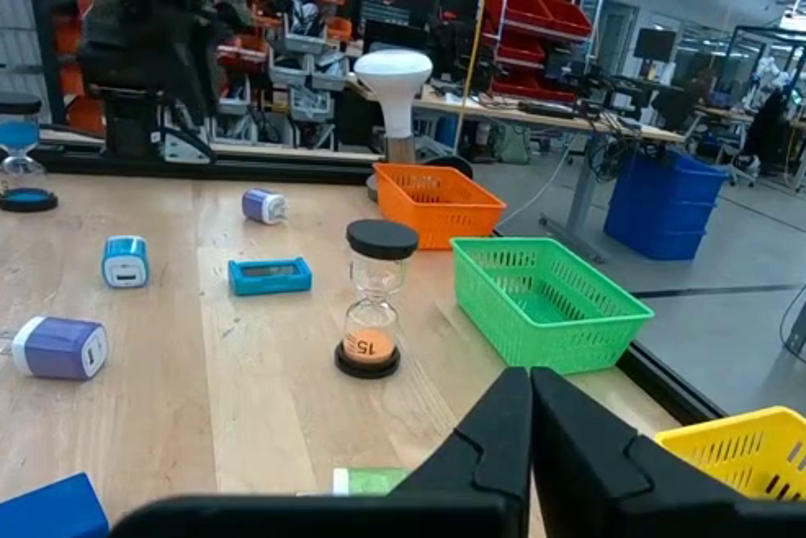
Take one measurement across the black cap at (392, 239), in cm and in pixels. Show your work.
Real size ≈ 4.5 cm
Endpoints: (347, 239), (417, 239)
Size in the image = 417 − 347 = 70 px
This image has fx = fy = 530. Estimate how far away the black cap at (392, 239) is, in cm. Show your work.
Distance from the camera = focal length × real size / size in the image = 530 × 4.5 / 70 = 34.1 cm
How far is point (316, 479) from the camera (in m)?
0.288
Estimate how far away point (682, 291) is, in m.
3.117
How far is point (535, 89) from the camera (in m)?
3.354
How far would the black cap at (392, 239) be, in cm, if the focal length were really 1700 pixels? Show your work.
Distance from the camera = focal length × real size / size in the image = 1700 × 4.5 / 70 = 109.3 cm
